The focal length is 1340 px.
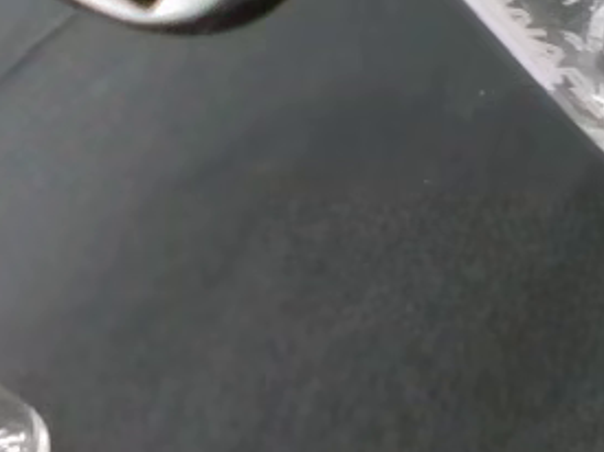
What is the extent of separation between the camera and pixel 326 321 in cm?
22.3

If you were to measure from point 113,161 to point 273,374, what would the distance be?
0.532ft

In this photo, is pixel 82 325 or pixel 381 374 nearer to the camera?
pixel 381 374

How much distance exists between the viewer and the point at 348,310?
22.0 centimetres

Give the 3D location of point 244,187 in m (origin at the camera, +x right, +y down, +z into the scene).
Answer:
(-0.012, -0.008, 0.291)

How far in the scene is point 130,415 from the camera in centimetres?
25.6

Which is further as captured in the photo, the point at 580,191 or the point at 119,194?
the point at 119,194

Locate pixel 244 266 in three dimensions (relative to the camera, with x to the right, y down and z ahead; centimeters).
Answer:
(-1.1, 0.8, 26.3)

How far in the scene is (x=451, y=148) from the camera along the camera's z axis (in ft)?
0.759

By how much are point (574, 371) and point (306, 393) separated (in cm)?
5.8

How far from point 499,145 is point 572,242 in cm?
3.8

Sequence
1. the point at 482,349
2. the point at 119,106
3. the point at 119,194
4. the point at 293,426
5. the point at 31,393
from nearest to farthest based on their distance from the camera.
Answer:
the point at 482,349, the point at 293,426, the point at 31,393, the point at 119,194, the point at 119,106

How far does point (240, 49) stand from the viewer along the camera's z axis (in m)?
0.356

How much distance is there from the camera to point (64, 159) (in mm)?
412

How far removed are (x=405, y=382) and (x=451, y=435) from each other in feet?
0.060

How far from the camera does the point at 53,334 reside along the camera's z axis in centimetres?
31.8

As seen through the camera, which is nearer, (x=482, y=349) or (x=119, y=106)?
(x=482, y=349)

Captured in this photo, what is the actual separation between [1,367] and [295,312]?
0.399 ft

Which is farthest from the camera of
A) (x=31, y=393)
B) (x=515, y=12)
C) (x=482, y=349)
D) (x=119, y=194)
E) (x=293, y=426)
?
(x=119, y=194)

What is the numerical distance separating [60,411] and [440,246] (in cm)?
10.9

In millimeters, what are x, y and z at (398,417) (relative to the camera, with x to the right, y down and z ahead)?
(14, 27, 188)

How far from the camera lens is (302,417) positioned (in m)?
0.208

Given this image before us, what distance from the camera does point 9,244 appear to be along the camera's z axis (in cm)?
39.6
